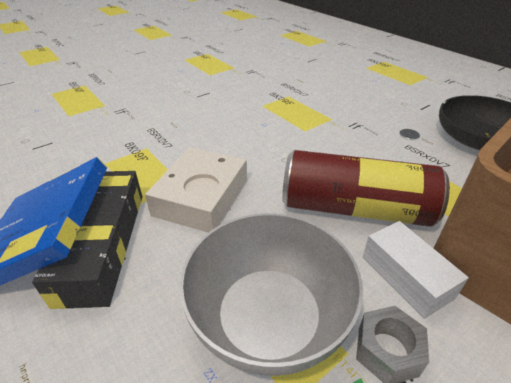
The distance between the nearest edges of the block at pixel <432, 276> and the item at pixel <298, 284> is 0.036 metres.
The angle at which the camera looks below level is 40°.
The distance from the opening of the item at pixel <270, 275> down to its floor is 0.041 metres.
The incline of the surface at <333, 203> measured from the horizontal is 90°.
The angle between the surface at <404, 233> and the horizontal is 0°.
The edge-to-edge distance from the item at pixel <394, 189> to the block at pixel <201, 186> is 0.042 metres.
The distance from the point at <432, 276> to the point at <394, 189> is 0.076 metres.
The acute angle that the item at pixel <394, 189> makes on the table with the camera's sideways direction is 12°.
